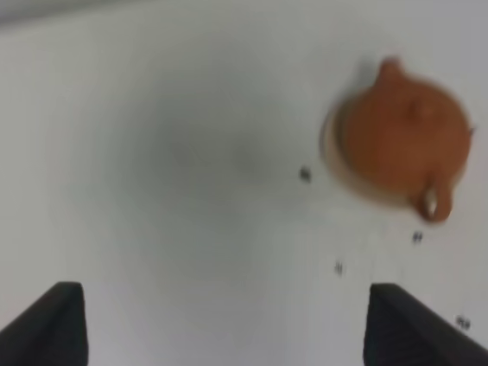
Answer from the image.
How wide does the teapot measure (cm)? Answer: ~9.3 cm.
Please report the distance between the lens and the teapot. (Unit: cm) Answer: ~35.6 cm.
